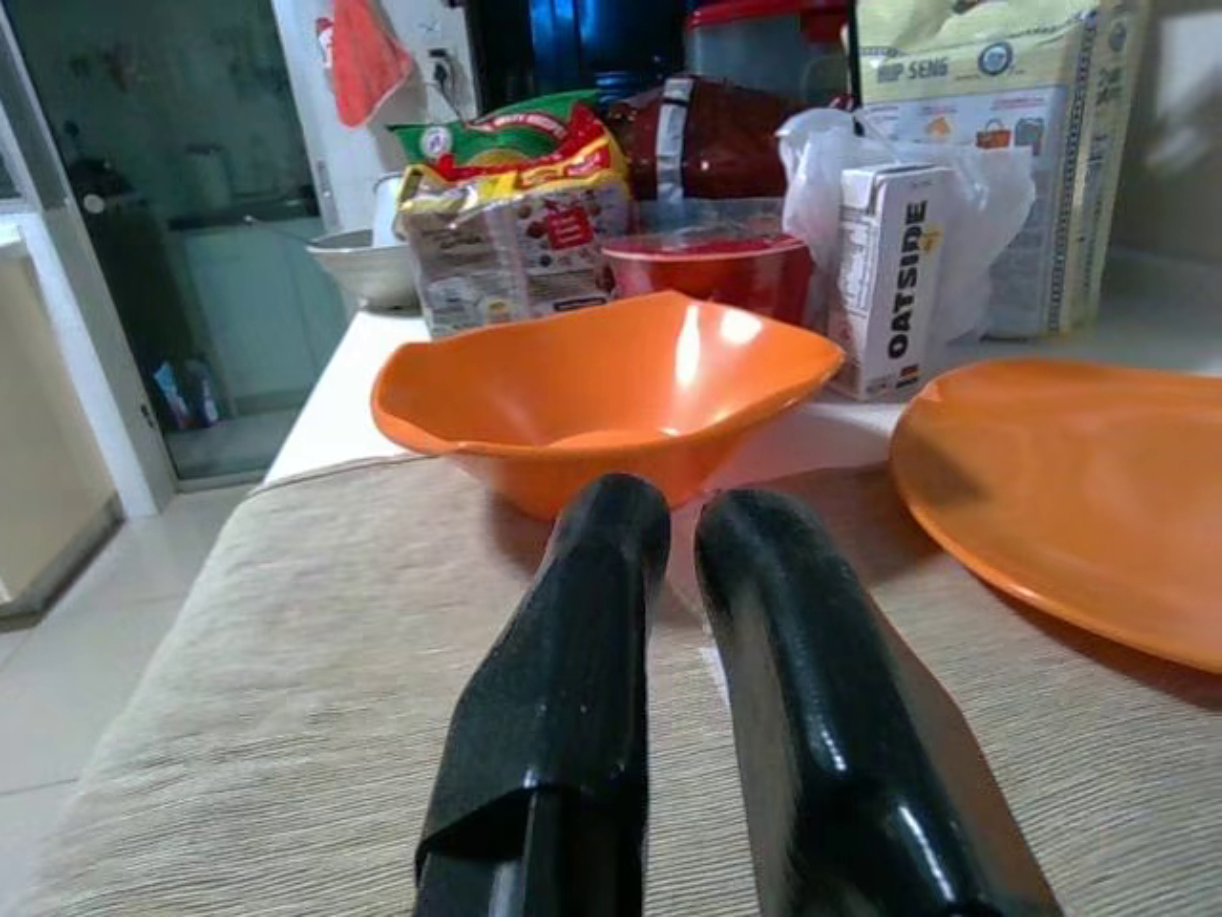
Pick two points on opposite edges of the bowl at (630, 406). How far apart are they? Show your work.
Physical span: about 15.9 cm
Edge pixels: (411, 452), (841, 363)
Apparent span = sqrt((841 - 411)^2 + (452 - 363)^2) = 439 px
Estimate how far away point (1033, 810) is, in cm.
17.7
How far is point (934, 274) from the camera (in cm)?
40.8
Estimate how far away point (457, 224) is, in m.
0.479
